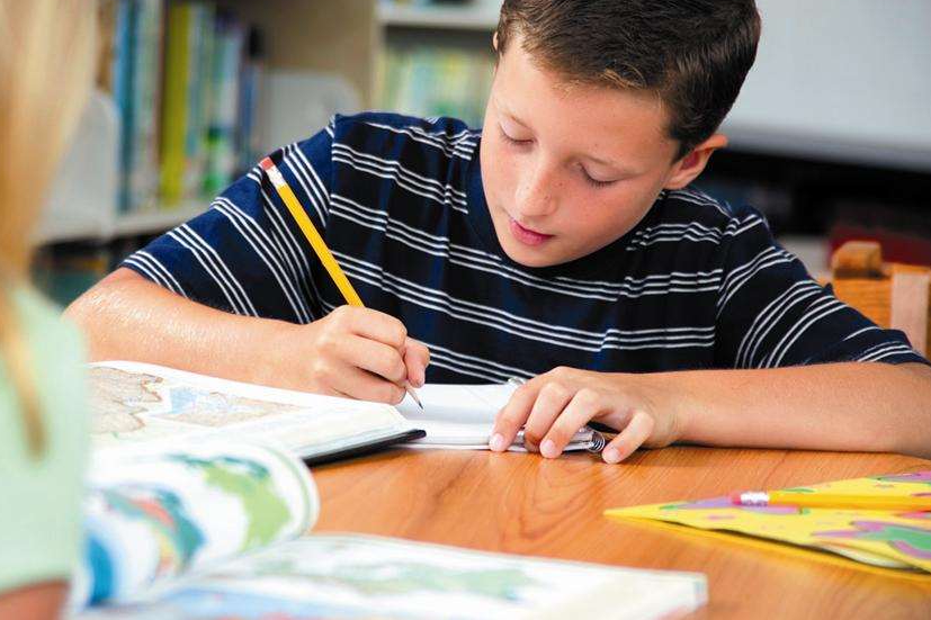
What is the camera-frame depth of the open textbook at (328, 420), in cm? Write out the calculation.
Edge pixels: (94, 403), (494, 426)
Actual size across the line of sight ≈ 22.8 cm
Size in pixels = √((494 - 94)² + (426 - 403)²) = 401 px
Focal length ≈ 2300 px
Distance from the camera = focal length · actual size / size in pixels = 2300 · 22.8 / 401 = 130.8 cm
